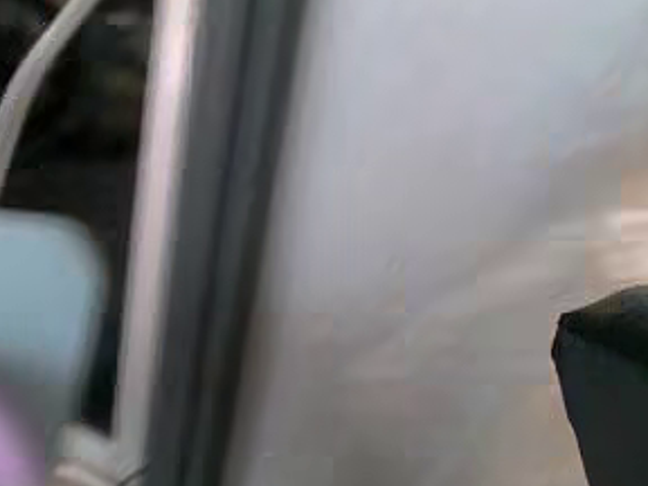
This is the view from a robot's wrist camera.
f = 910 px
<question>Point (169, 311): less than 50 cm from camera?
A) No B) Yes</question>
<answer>A)</answer>
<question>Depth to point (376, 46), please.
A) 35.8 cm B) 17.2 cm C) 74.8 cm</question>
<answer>C)</answer>
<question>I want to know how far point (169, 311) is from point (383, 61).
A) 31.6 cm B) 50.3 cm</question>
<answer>A)</answer>
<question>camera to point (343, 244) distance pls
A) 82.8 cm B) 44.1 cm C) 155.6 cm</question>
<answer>A)</answer>
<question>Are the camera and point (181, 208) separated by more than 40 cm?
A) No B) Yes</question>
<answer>B)</answer>
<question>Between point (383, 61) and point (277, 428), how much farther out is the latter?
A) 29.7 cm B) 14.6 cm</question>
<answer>B)</answer>
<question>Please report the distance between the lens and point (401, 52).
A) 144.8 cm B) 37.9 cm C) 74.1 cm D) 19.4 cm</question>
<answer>C)</answer>
